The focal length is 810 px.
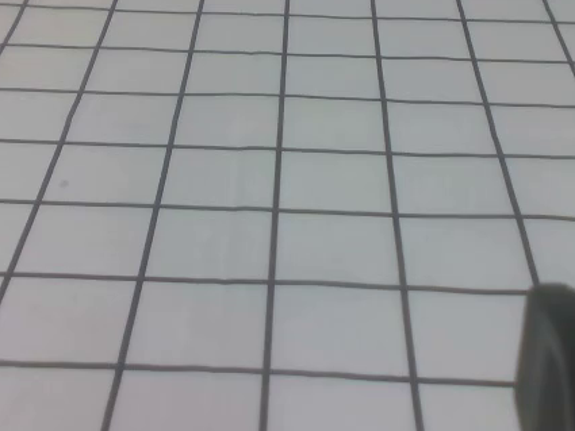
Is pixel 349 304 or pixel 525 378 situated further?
pixel 349 304

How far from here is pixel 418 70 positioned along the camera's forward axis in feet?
1.321

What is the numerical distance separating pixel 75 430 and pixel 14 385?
2.8 cm

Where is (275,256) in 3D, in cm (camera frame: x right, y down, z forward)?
(-0.5, 1.6, 31.2)

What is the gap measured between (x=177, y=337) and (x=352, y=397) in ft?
0.207

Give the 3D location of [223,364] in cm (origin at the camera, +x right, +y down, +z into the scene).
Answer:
(-2.1, 5.0, 27.6)

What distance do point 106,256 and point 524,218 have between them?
166 mm

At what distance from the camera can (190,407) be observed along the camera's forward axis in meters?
0.264

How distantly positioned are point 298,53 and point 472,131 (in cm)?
9.7

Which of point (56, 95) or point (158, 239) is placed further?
point (56, 95)

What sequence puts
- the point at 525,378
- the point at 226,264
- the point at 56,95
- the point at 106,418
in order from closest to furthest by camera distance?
the point at 525,378
the point at 106,418
the point at 226,264
the point at 56,95

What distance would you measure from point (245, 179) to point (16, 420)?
0.438ft

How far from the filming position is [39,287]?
0.976 ft

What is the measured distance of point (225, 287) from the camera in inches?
11.82

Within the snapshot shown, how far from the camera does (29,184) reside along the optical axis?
335mm

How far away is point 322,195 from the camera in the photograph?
337mm

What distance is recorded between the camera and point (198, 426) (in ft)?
0.850

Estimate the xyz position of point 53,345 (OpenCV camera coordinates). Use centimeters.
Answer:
(-8.0, 4.4, 28.0)

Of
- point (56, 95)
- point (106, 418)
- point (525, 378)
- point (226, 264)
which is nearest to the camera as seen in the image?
point (525, 378)

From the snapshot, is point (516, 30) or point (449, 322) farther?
point (516, 30)

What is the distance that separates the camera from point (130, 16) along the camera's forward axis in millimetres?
427

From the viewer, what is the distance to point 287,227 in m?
0.323

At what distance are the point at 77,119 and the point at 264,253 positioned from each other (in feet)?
0.380
